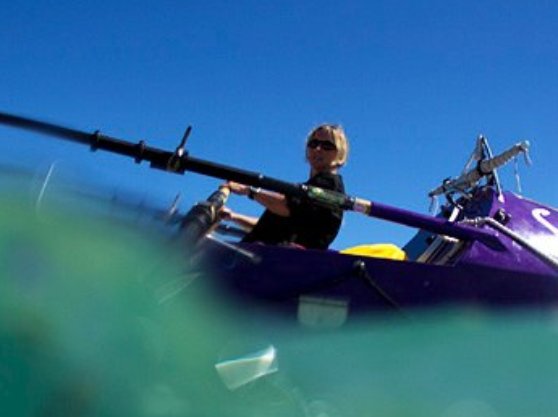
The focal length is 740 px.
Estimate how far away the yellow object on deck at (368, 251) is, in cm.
412.3
